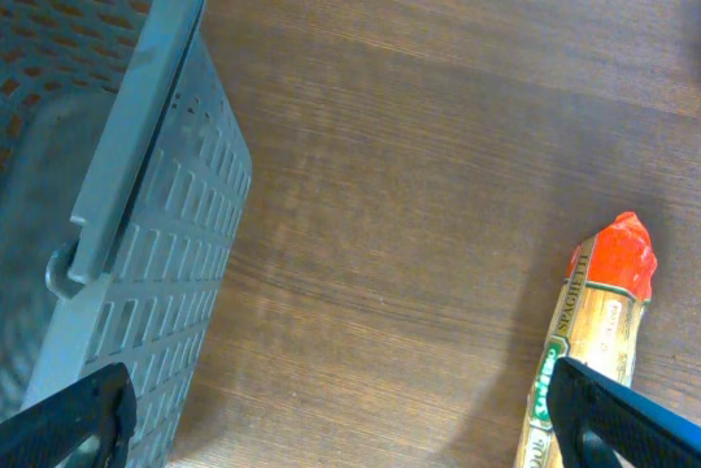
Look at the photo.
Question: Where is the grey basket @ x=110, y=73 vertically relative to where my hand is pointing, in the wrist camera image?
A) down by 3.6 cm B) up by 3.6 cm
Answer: B

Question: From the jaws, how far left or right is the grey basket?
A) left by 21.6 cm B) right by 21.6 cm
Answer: A

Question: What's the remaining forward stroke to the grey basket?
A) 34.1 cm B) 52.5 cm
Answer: A

